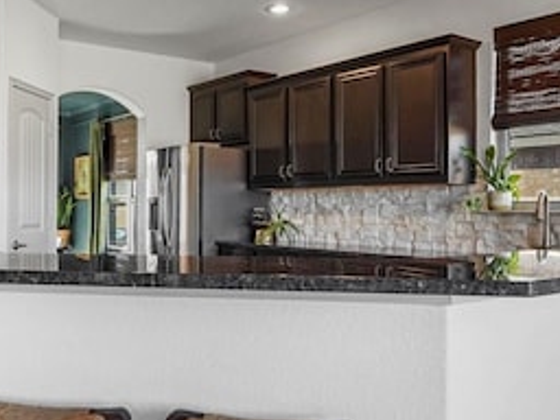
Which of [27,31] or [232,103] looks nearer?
[27,31]

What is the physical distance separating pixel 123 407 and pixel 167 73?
5.03 metres

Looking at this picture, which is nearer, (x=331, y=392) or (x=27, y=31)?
(x=331, y=392)

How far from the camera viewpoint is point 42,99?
16.4ft

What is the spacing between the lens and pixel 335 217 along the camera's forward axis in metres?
5.46

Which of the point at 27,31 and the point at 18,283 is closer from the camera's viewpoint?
the point at 18,283

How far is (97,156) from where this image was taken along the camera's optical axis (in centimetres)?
720

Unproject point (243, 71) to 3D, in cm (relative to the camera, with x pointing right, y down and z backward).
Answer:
(-34, -126, -609)

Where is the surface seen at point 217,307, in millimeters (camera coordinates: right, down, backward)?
(-154, 232, -1619)

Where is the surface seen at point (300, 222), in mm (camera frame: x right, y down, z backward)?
(153, 96, -5726)

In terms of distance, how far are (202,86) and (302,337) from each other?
4.87 metres

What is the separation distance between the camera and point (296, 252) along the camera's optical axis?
16.9 ft

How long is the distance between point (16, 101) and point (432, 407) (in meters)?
3.95

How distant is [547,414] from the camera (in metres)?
1.83

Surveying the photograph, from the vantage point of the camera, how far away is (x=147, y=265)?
1.61m

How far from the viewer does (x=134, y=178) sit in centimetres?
636

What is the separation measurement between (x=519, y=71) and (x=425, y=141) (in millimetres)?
675

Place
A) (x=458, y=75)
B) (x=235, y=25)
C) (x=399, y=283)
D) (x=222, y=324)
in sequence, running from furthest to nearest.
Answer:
(x=235, y=25)
(x=458, y=75)
(x=222, y=324)
(x=399, y=283)

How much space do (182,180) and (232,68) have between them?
1471 millimetres

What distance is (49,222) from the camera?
205 inches

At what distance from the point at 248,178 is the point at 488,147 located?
2.15 meters

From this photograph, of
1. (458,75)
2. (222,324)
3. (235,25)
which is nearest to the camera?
(222,324)

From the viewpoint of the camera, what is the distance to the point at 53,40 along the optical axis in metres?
4.97
